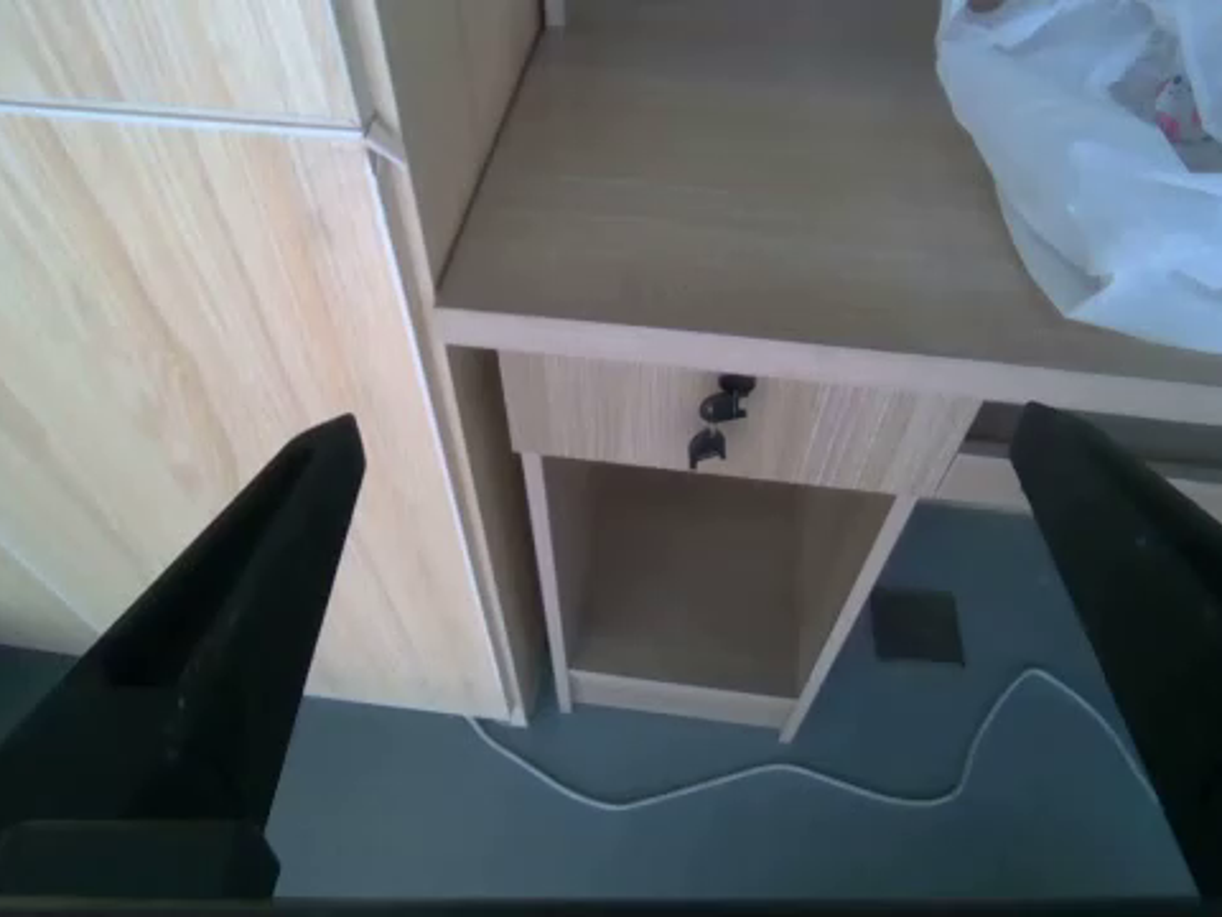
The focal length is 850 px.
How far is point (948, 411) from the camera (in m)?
0.49
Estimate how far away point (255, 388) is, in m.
0.50
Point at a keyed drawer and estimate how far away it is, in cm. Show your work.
Pixel: (846, 436)
Edges: (508, 402), (956, 448)
Apparent size = √((956 − 508)² + (448 − 402)²) = 450 px
Physical size ≈ 27.5 cm
Distance from the camera = focal length × physical size / apparent size = 850 × 27.5 / 450 = 51.9 cm
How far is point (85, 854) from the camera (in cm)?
6.6
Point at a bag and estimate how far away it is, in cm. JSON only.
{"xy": [1213, 240], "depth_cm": 38.1}
